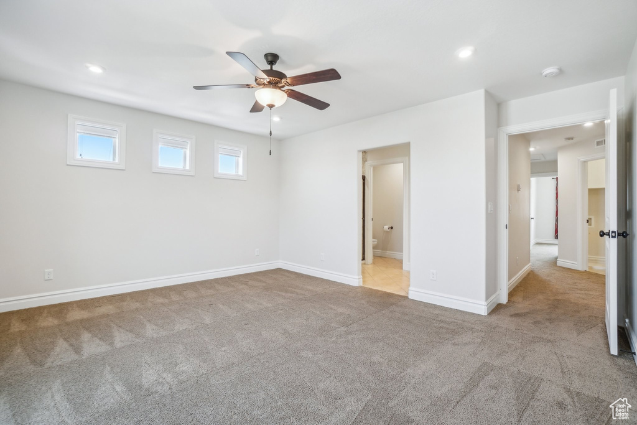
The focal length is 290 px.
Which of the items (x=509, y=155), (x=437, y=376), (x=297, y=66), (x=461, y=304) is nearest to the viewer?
(x=437, y=376)

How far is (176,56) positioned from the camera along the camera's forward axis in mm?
2695

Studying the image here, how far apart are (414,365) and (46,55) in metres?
4.23

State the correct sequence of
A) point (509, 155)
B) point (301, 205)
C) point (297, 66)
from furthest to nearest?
point (301, 205) → point (509, 155) → point (297, 66)

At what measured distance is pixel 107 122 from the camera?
157 inches

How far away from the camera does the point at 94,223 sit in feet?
12.7

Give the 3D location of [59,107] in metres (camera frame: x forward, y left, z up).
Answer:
(3.64, 3.25, 1.31)

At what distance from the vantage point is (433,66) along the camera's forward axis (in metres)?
2.81

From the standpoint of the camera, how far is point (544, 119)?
3.38m

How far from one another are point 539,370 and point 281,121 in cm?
425

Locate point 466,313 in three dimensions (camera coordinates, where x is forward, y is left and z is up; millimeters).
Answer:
(3350, -1705, -1163)

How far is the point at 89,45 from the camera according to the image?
2.53 metres

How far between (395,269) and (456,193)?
108 inches

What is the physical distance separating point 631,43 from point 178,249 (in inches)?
223

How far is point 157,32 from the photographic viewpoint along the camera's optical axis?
2322 mm

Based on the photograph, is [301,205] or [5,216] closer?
[5,216]

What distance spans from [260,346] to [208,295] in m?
1.85

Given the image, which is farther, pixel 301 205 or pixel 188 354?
pixel 301 205

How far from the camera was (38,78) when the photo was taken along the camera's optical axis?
3209 mm

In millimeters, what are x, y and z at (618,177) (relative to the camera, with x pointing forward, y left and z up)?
(3148, -3250, 378)

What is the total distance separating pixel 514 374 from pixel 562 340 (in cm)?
98

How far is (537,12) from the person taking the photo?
6.67 feet

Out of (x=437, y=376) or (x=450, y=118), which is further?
(x=450, y=118)
